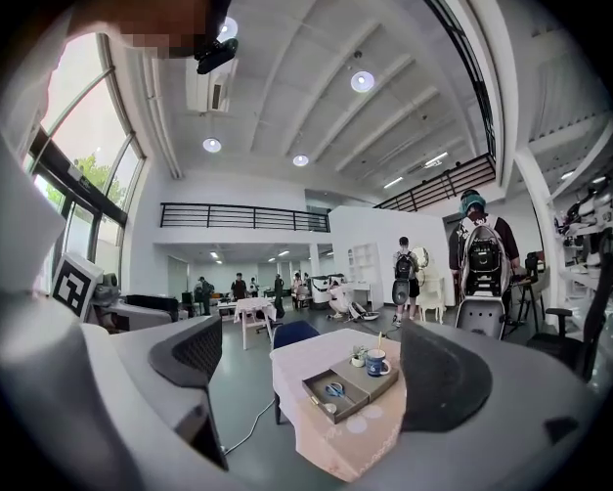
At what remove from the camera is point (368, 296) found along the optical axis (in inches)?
169.47

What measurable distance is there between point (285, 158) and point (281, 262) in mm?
5277

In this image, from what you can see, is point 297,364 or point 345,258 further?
point 345,258

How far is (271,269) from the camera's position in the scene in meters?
8.25

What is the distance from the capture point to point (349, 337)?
90.3 centimetres

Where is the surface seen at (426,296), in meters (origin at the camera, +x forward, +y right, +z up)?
(2.544, 2.584, -1.095)

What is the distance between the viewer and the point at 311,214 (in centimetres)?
590.5

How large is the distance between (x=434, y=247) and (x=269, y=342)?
397.3cm

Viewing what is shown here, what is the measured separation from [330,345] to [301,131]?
624.8 cm

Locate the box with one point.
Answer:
(321, 399)

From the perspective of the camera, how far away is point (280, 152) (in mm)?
5419

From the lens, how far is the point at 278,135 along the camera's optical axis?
463.1 centimetres

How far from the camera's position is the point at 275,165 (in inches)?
218.92

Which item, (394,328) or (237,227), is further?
(237,227)

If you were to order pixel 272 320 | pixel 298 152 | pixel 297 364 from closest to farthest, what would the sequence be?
pixel 297 364, pixel 272 320, pixel 298 152

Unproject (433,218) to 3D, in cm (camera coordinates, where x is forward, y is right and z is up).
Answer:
(274.0, 291.5, 63.3)

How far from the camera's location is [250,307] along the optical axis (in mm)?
2165

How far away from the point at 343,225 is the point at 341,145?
3470 millimetres
